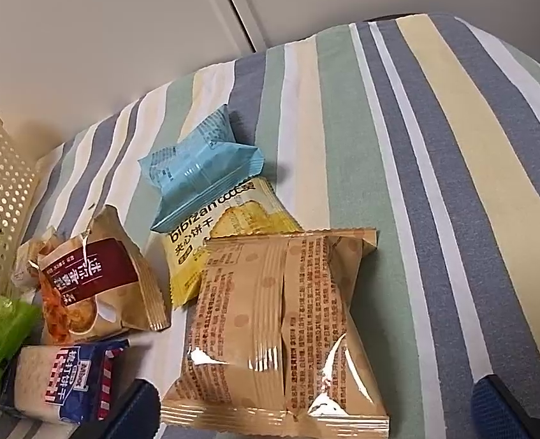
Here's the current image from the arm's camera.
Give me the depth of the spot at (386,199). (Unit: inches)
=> Close to 7.7 inches.
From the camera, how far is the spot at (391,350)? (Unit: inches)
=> 5.6 inches, roughly.
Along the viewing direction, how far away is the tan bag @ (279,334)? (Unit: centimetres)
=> It's roughly 12.3 centimetres from the lens.
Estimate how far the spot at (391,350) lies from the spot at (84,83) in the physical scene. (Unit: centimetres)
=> I get 40.7 centimetres.
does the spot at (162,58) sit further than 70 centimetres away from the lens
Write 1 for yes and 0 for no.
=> 0
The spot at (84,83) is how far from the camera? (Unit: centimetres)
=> Close to 38.5 centimetres.
